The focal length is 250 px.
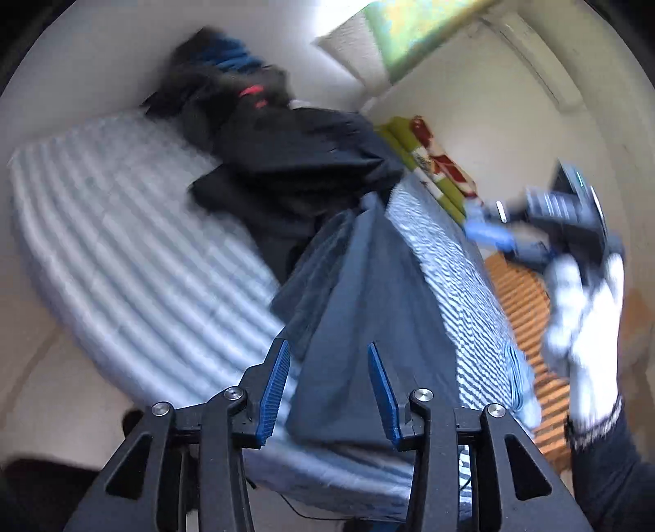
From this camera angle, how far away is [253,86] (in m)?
0.241

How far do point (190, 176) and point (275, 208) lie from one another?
0.345 feet

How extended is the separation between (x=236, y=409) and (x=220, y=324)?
124mm

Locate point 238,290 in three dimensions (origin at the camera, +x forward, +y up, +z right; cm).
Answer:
(20.6, -1.0, -7.4)

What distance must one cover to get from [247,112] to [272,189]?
10.8 centimetres

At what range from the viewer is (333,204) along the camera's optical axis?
0.925 ft

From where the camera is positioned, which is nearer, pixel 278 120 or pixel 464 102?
pixel 278 120

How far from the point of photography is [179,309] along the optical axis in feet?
0.530

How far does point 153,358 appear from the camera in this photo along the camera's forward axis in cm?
13.2

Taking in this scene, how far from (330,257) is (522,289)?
1.555 metres

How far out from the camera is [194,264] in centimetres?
18.8

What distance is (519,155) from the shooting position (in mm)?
1359

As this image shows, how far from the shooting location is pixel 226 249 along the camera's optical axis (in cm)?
21.8

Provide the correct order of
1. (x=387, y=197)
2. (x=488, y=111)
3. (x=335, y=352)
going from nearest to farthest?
(x=335, y=352)
(x=387, y=197)
(x=488, y=111)

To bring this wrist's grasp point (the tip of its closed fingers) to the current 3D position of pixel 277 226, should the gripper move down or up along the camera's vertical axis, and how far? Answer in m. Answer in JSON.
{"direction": "up", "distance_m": 0.087}

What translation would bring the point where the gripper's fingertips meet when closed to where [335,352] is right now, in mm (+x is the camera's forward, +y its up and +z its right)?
(52, -19, 7)

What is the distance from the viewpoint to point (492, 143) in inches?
56.00

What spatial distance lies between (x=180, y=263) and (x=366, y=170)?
23.7 centimetres

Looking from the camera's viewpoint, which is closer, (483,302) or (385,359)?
(385,359)

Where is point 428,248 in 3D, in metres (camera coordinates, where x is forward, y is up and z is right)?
(0.603, 0.078, 0.259)

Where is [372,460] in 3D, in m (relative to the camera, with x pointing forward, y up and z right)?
(0.189, -0.169, 0.043)

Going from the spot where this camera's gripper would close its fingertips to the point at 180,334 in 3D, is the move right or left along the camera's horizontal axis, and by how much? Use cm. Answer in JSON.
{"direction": "left", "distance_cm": 10.2}

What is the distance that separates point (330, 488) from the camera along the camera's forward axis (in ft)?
0.520

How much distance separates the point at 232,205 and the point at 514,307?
1.580 m

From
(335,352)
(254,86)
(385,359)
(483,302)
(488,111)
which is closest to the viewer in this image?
(385,359)

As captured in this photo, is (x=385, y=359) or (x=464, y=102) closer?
(x=385, y=359)

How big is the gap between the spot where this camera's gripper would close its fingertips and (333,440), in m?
0.080
